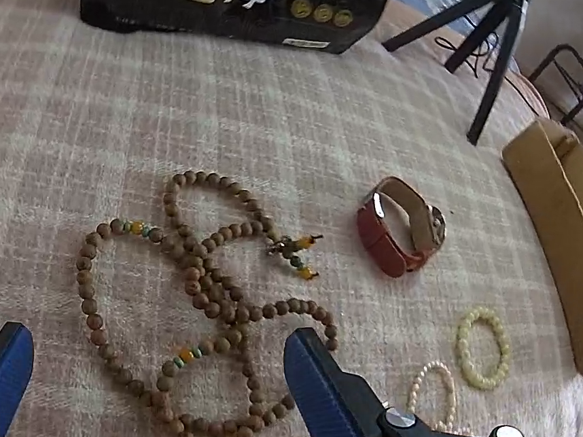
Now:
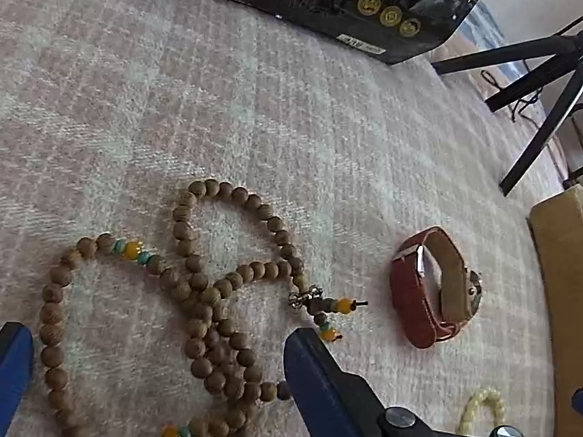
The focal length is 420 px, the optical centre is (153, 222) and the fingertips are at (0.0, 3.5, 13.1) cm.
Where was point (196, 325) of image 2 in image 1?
[191, 271]
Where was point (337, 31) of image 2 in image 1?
[282, 37]
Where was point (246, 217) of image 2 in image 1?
[222, 194]
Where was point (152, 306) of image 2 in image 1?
[158, 265]
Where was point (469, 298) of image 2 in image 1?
[435, 230]
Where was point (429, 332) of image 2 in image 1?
[399, 262]
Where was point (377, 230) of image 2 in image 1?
[339, 189]
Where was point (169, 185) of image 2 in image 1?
[158, 181]
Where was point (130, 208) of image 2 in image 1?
[132, 201]
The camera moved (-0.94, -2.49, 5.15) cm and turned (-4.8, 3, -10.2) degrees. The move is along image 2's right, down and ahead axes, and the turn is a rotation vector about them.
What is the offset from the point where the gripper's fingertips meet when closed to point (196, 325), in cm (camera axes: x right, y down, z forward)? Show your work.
Match in image 1: (191, 271)
Lens distortion: small
Corrected for the turn = (191, 271) rotated by (4.8, -3, 10.2) degrees = (163, 240)
Disparity in y = 240 - 325 = -85 px
Pixels from centre = 240 - 222 = 18 px
Depth = (focal length * move down - pixels from centre * move ahead) / disparity = (420 * (-2.49) - 18 * 5.15) / (-85) = (-1045.8 - 92.7) / (-85) = -1138.5 / (-85) = 13.4 cm
Right of the camera = (x - centre x) * depth / focal length = (196 - 153) * 13.4 / 420 = 1.4 cm
Down from the camera = (y - centre y) * depth / focal length = (325 - 222) * 13.4 / 420 = 3.3 cm
Offset = (right, down, depth) - fingertips = (1.4, 3.3, 13.4) - (0.0, 3.5, 13.1) = (1.4, -0.2, 0.3) cm
Between the fingers? yes
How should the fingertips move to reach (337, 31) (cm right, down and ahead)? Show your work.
Match in image 1: (282, 37)
Lens distortion: too large to triangulate
Depth ~ 23.4 cm
Right of the camera ~ 11.9 cm
Down from the camera ~ -12.4 cm
Offset = (right, down, depth) - fingertips = (11.9, -12.4, 23.4) - (0.0, 3.5, 13.1) = (11.9, -15.9, 10.3) cm
Between the fingers? no
